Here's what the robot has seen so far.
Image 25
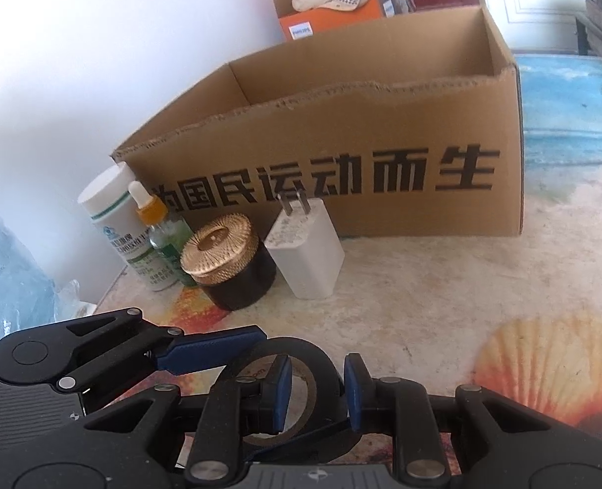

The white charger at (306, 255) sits 202 mm from the camera.
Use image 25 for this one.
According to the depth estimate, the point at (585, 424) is 111 mm from the camera.
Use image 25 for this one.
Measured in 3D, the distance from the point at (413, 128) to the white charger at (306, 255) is 88 mm.
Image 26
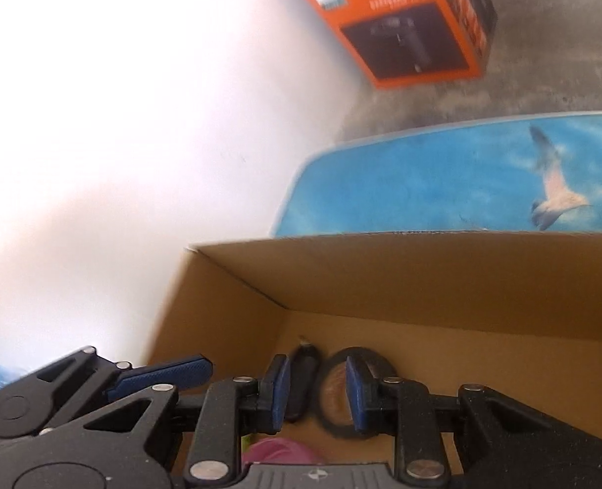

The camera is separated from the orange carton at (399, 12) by 874 mm.
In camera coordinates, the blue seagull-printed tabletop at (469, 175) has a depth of 273 mm.
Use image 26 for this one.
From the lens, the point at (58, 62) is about 589 mm away.
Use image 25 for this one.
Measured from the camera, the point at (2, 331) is 394 mm away.
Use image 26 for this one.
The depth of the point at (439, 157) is 304 mm.
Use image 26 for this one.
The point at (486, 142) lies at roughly 277 mm from the camera.
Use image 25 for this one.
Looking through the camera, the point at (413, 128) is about 176 mm away.
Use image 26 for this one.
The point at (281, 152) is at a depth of 1048 mm.
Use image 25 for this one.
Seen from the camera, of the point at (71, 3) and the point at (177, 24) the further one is the point at (177, 24).
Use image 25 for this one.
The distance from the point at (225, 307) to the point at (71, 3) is 935 mm.
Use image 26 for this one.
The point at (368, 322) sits 254 mm from the camera.
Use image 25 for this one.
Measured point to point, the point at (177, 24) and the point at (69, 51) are 387 mm apart.
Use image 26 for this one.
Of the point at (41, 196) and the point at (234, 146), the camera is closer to the point at (41, 196).
